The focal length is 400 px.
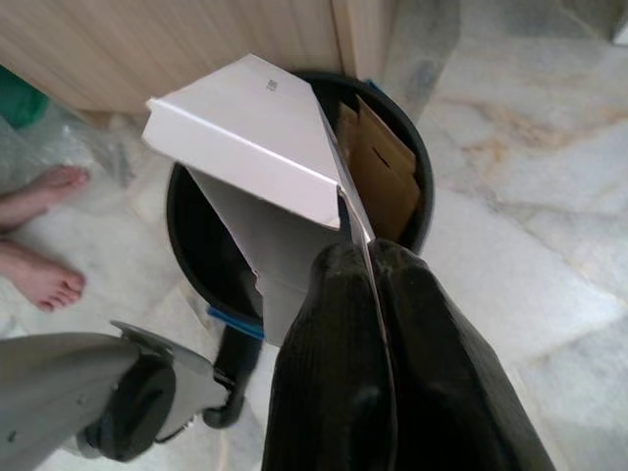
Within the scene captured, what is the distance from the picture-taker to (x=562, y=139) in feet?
2.101

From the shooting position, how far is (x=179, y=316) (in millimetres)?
697

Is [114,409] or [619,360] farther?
[619,360]

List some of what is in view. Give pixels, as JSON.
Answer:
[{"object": "white carton", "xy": [246, 129]}]

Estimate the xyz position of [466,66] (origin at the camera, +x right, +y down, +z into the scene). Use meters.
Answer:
(0.269, -0.293, 0.694)

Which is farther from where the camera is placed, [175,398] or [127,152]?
[127,152]

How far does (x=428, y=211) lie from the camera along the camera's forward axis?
0.378m

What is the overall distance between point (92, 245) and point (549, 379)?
2.706 feet

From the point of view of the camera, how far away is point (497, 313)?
60.6cm

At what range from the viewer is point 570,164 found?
631 millimetres

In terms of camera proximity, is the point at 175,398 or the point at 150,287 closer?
the point at 175,398

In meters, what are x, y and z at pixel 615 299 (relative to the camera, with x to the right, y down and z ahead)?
(0.446, 0.100, 0.581)

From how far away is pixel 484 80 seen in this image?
683 millimetres

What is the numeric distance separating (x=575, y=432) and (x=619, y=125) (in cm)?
47.6

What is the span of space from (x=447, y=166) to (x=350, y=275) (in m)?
0.644

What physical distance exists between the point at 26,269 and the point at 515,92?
941 millimetres

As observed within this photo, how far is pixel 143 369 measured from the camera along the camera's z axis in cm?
31.9

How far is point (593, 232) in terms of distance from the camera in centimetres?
60.5
